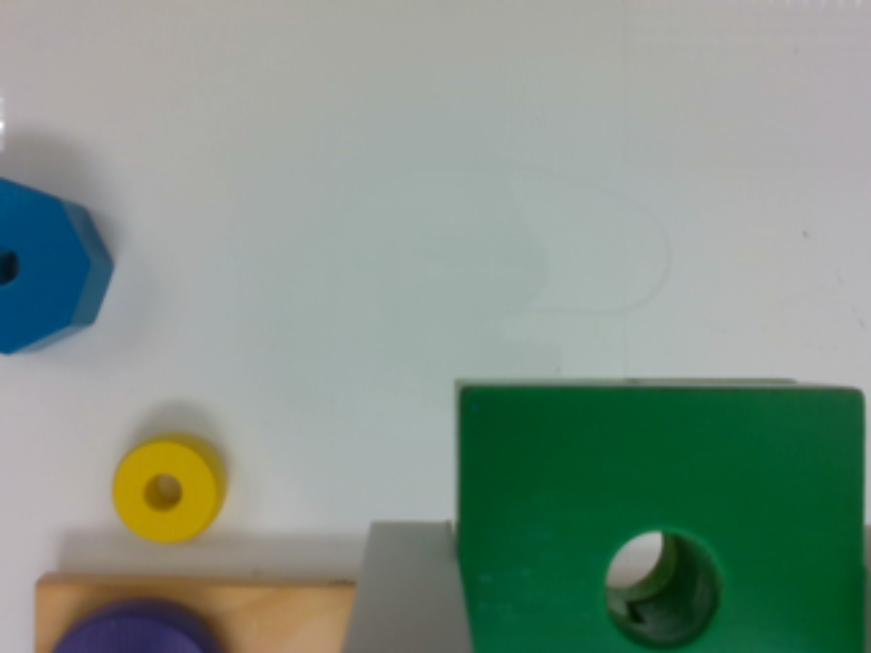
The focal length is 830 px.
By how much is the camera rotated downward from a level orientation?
88°.
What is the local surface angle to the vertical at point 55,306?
88°.
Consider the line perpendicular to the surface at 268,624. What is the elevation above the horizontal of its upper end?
89°.
